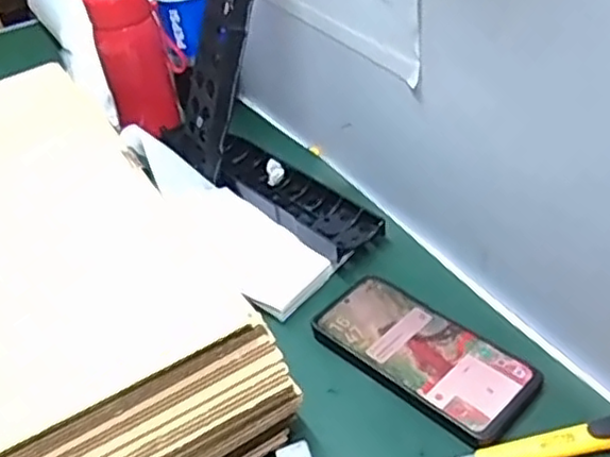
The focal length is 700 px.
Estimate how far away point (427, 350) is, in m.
0.521
